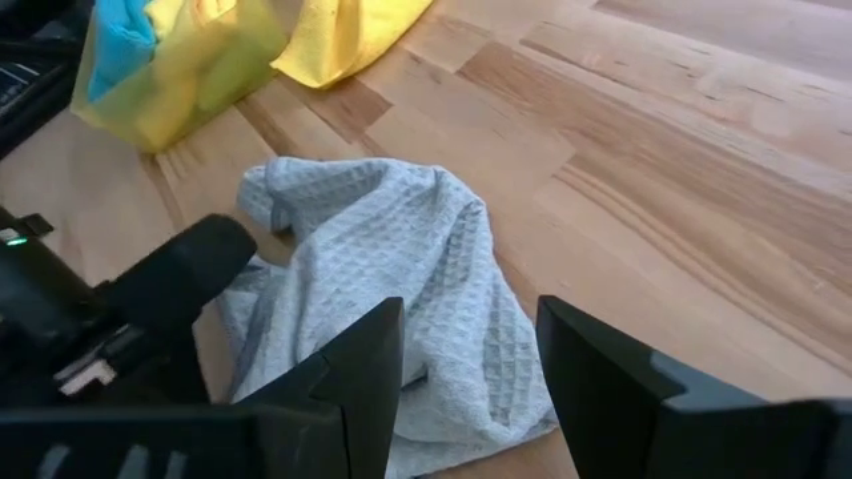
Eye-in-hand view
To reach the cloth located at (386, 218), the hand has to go left.
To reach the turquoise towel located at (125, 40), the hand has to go left.
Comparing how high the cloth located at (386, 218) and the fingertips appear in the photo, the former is higher.
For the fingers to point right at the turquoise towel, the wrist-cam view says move up.
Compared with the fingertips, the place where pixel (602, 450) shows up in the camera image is lower.
